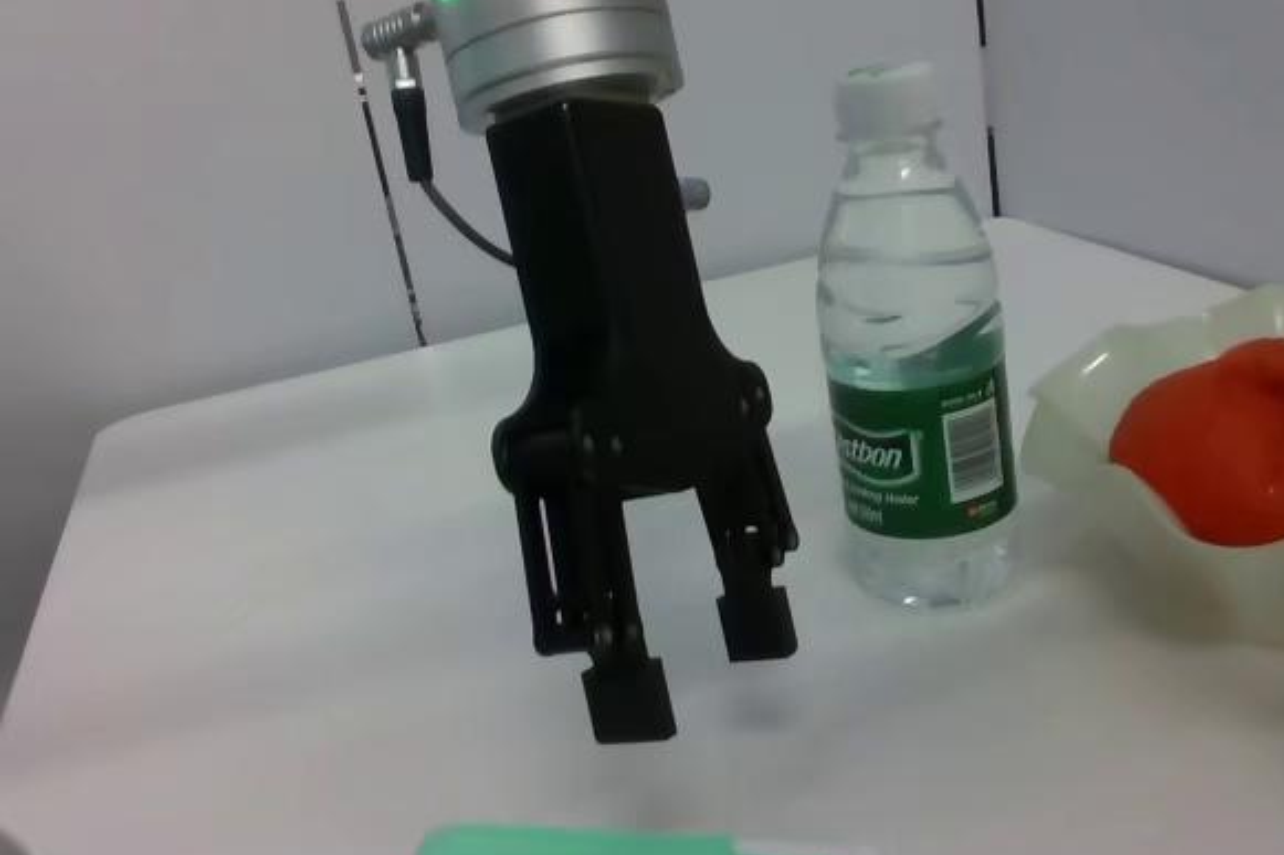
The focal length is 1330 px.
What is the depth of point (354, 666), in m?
0.481
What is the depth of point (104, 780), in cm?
43.5
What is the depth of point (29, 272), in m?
0.763
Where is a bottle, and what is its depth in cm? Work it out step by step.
Location: (918, 345)
Opposite edges: (880, 69), (945, 607)
Size in the image = sqrt((945 - 880)**2 + (607 - 69)**2) = 542 px
Real size ~ 18.0 cm
Distance from the camera = focal length * real size / size in the image = 1330 * 18.0 / 542 = 44.2 cm
